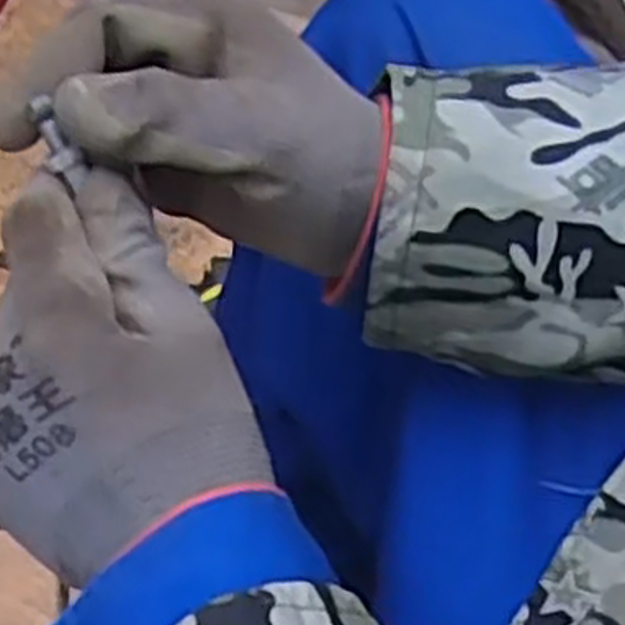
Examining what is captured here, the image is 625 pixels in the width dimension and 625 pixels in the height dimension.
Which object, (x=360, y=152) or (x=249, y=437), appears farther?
(x=360, y=152)

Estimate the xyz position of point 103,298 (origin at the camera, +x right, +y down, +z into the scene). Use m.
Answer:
(-0.062, -0.004, 0.334)

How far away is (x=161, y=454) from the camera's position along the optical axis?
0.317 metres

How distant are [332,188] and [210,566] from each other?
13.3 centimetres

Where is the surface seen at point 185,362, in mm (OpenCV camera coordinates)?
(-37, 15, 329)

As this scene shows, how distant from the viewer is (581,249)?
0.392 metres

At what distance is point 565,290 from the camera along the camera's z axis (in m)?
0.397

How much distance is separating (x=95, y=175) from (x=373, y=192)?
93mm

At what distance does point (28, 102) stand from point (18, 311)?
0.235 ft

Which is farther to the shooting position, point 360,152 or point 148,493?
point 360,152

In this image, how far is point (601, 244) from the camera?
0.392 meters

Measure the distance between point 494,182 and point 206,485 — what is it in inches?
5.59

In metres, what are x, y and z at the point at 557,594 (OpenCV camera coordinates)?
(0.089, 0.104, 0.429)

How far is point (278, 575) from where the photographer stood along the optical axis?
30.7 centimetres

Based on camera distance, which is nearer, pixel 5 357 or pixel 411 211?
pixel 5 357

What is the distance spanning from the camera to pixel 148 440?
0.316 meters

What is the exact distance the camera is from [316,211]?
0.376 metres

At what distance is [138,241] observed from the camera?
351 millimetres

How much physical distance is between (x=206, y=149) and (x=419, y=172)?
74 mm

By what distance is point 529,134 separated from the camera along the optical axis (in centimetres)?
39.0

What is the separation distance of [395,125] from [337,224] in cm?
3.7
